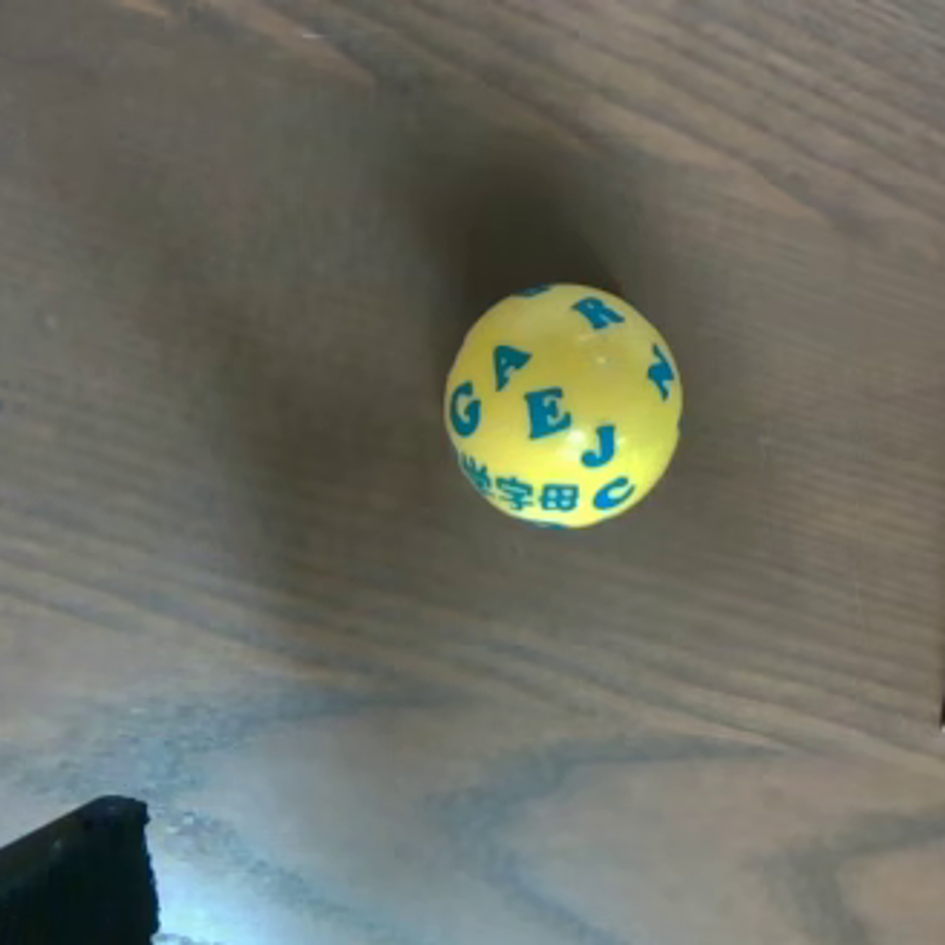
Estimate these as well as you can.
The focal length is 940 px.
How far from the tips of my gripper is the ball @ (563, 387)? 15.1 cm.
